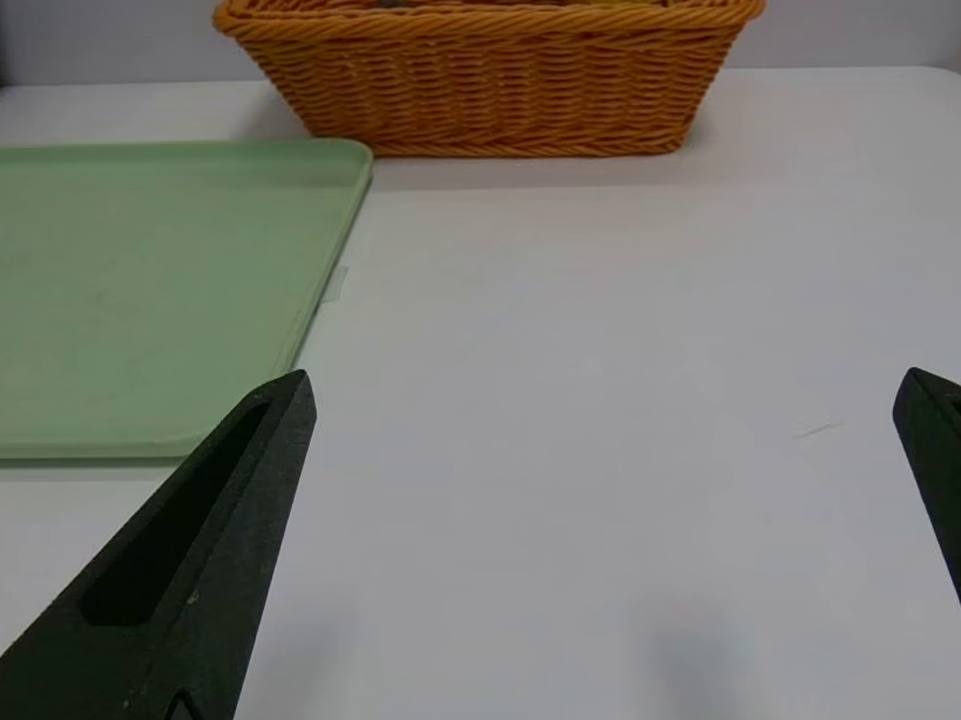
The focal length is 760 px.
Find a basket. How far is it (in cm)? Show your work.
Position in the image: (423, 77)
Edge pixels: (269, 78), (712, 78)
Size in the image = 712 - 269 = 443 px
True size ~ 24.4 cm
Depth = focal length * true size / size in the image = 760 * 24.4 / 443 = 41.9 cm
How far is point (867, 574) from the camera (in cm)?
22.3
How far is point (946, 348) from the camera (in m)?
0.305
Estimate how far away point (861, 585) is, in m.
0.220
